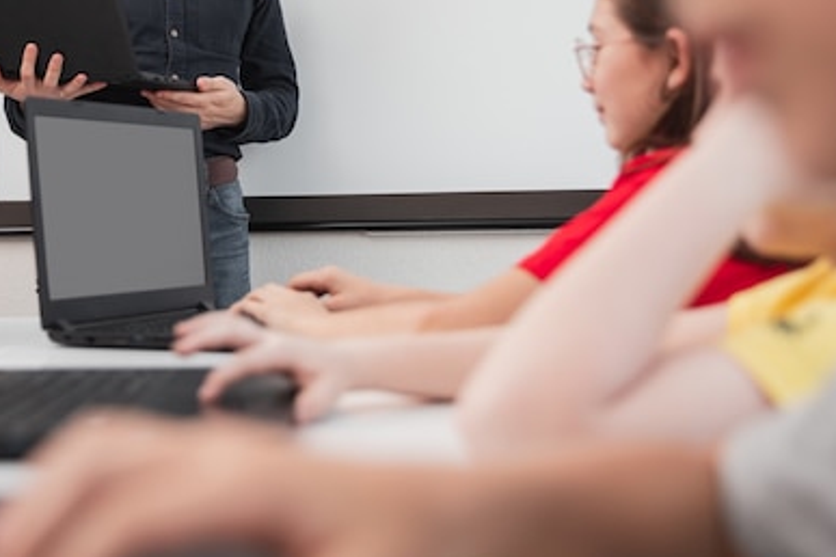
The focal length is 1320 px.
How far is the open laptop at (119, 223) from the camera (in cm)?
165.4
